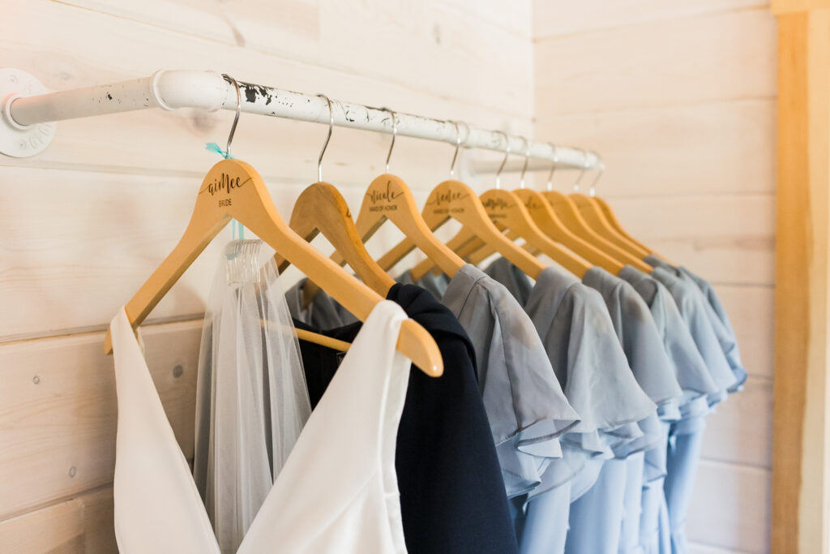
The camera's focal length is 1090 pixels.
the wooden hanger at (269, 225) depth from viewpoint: 1.088 meters
